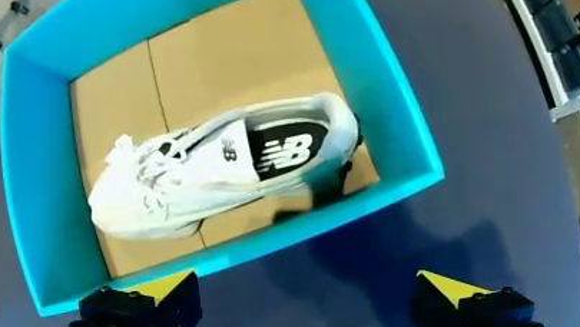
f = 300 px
Q1. In the camera's view, should the gripper head right or left to get from the shoe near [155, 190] to the black insole?
A1. right

Q2. If you edit the photo so the black insole and the shoe trade places, would the black insole then be on the right or left of the shoe?
A2. left

